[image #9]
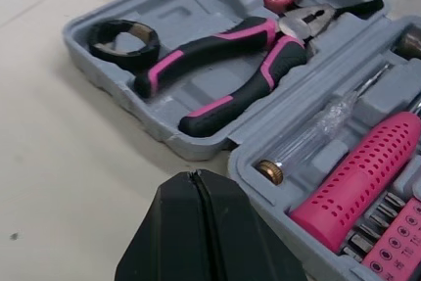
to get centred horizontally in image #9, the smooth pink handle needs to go left.
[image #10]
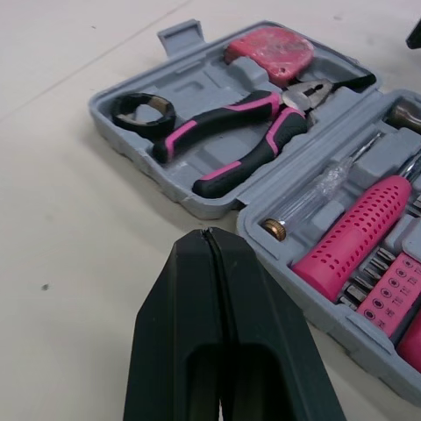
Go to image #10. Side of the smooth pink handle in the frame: right.
